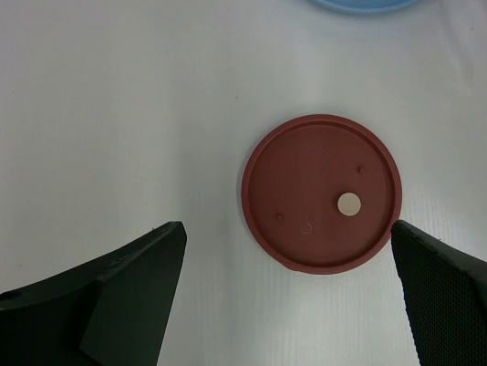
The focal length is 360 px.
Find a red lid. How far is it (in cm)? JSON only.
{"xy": [316, 160], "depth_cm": 33.0}
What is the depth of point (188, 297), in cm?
31.7
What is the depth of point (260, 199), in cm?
32.4
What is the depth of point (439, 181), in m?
0.334
